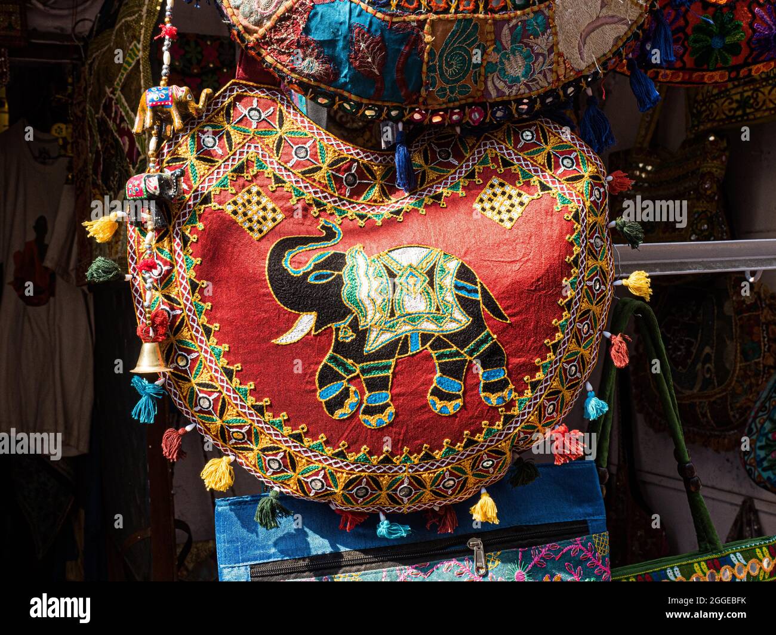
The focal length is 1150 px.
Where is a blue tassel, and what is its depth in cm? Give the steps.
Pixel: (403, 164)
Edge pixels: (399, 130), (407, 192)
Span in pixels = sqrt((407 - 399)^2 + (192 - 130)^2) = 63 px
Actual span: about 5.1 cm
Depth = focal length * actual span / span in pixels = 1150 * 5.1 / 63 = 93.1 cm
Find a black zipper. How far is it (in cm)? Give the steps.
Pixel: (416, 550)
Edge pixels: (251, 573), (586, 527)
Span in pixels = sqrt((586 - 251)^2 + (573 - 527)^2) = 338 px
Actual span: about 28.6 cm
Depth = focal length * actual span / span in pixels = 1150 * 28.6 / 338 = 97.3 cm
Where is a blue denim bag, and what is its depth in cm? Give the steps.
Pixel: (427, 550)
Edge pixels: (219, 550), (604, 529)
Span in pixels = sqrt((604 - 219)^2 + (550 - 529)^2) = 386 px
Actual span: about 32.9 cm
Depth = focal length * actual span / span in pixels = 1150 * 32.9 / 386 = 98.0 cm
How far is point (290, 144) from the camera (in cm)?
92.6
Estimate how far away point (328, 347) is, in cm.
90.0
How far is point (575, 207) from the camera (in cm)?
94.2
